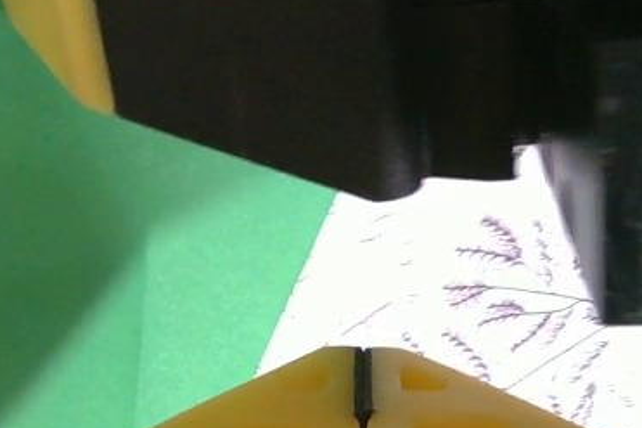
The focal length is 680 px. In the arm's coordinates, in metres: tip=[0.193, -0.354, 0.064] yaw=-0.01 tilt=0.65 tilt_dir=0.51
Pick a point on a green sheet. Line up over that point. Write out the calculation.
Green sheet: pixel (80, 271)
Spot straight below the gripper: (225, 278)
Offset right in the image ≈ -0.027 m
Offset up in the image ≈ 0.008 m
Image right, in the arm's axes = (cos(yaw), sin(yaw)) = (cos(-0.01), sin(-0.01)) = (1.000, -0.010)
Image up, in the arm's axes = (-sin(yaw), cos(yaw)) = (0.010, 1.000)
Move = offset right × image right + offset up × image up = -0.027 × (1.000, -0.010) + 0.008 × (0.010, 1.000) = (-0.027, 0.008) m
Target = tip + move = (0.193, -0.354) + (-0.027, 0.008) = (0.166, -0.346) m
Distance to move = √((-0.027)² + 0.008²) = 0.028 m
Already lined up (within 0.02 m)? 0.028 ≥ 0.02, so no
